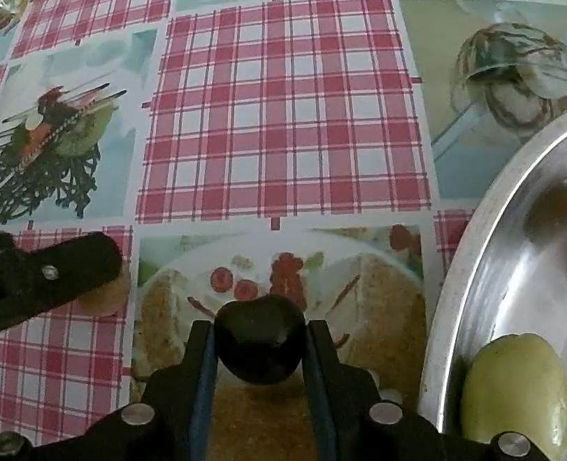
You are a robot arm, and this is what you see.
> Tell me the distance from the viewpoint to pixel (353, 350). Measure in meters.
0.146 meters
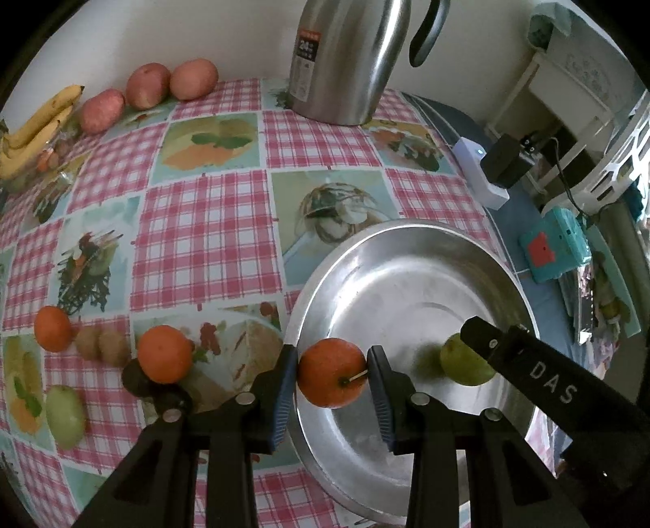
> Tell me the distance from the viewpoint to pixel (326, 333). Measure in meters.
0.165 meters
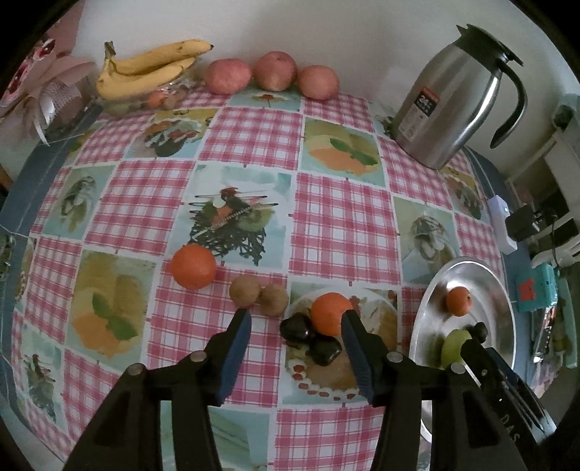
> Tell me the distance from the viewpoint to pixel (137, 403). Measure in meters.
0.047 meters
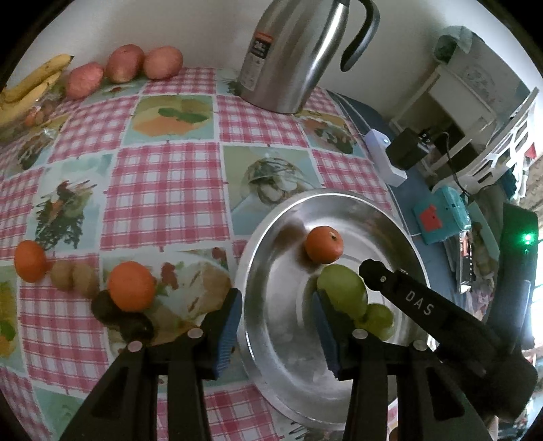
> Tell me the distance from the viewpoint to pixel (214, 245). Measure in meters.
0.172 meters
